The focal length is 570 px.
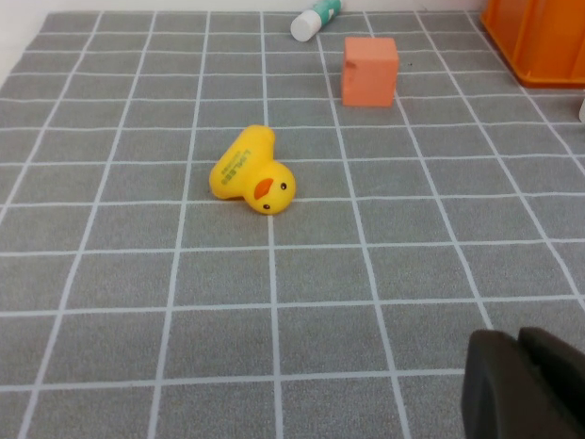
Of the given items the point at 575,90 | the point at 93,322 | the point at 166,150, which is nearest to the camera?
the point at 93,322

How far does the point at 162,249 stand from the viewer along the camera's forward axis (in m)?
0.300

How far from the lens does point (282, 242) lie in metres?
0.305

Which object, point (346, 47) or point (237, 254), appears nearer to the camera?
point (237, 254)

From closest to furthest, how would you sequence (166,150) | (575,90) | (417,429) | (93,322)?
1. (417,429)
2. (93,322)
3. (166,150)
4. (575,90)

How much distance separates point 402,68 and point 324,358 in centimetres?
29.2

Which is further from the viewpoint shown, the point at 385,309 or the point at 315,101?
the point at 315,101

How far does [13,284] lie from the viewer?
0.918 ft

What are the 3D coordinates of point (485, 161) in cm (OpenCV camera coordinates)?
(12.2, -3.7, 36.5)

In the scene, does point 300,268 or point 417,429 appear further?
point 300,268

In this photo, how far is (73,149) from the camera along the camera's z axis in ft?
1.208

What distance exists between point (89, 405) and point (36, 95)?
27.2 centimetres

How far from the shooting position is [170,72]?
0.452 meters

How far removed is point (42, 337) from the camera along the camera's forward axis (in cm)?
25.6

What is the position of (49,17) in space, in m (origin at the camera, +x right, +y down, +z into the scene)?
(-0.222, -0.185, 0.529)

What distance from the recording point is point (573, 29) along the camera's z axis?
417mm

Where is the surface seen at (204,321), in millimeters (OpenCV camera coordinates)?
(-41, 47, 264)

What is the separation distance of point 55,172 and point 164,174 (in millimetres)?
66

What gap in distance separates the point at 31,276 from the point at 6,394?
0.220 ft

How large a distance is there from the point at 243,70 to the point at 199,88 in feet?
0.145

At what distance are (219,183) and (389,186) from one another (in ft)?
0.334

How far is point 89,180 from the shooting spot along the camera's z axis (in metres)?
0.344

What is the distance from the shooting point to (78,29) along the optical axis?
1.673ft
